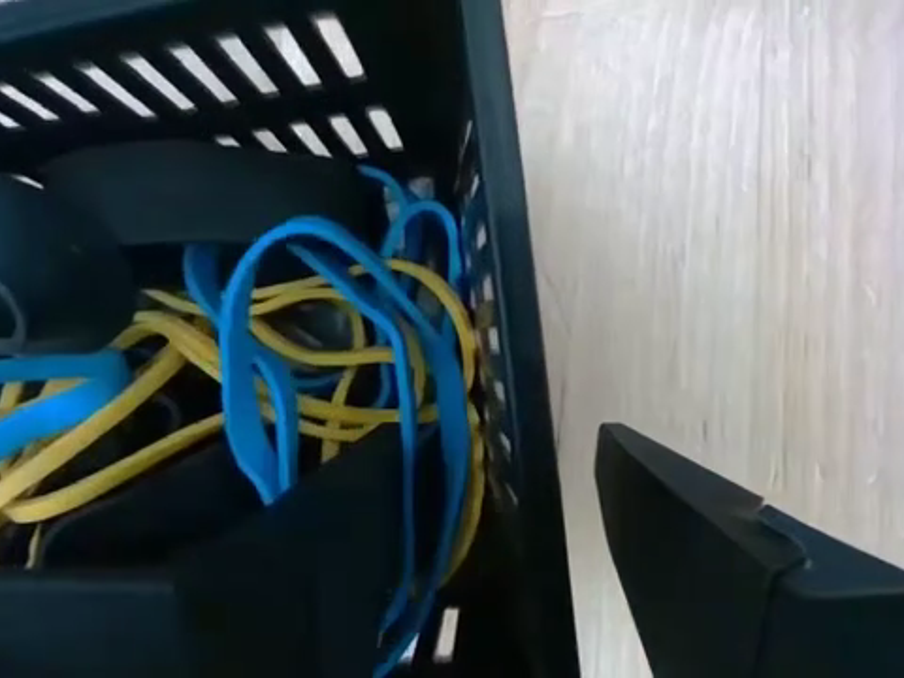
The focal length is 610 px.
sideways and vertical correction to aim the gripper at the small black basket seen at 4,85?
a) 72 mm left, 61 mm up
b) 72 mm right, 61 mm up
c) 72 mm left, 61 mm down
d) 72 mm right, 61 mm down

a

